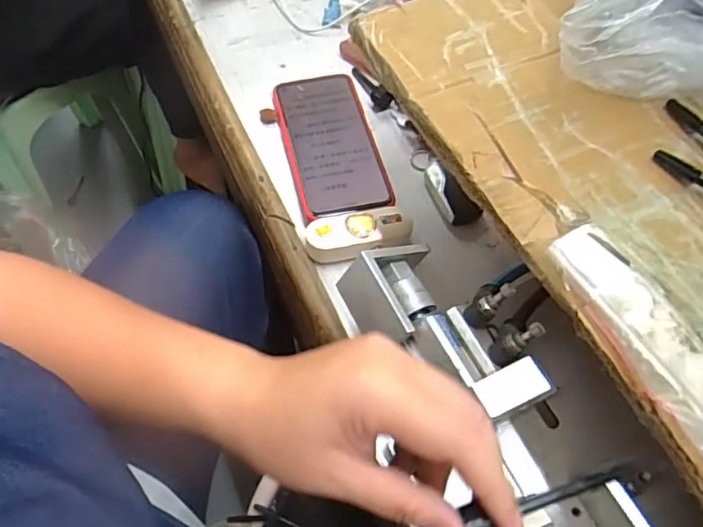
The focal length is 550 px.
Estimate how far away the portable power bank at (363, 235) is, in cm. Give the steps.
Opposite edges: (304, 245), (412, 224)
True size across the line of sight ~ 8.7 cm
Size in pixels = sqrt((412 - 304)**2 + (245 - 224)**2) = 110 px
Depth = focal length * true size / size in pixels = 550 * 8.7 / 110 = 43.5 cm
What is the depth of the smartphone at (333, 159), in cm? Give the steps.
Opposite edges: (314, 77), (349, 213)
True size across the line of sight ~ 12.4 cm
Size in pixels = sqrt((349 - 314)**2 + (213 - 77)**2) = 140 px
Depth = focal length * true size / size in pixels = 550 * 12.4 / 140 = 48.7 cm
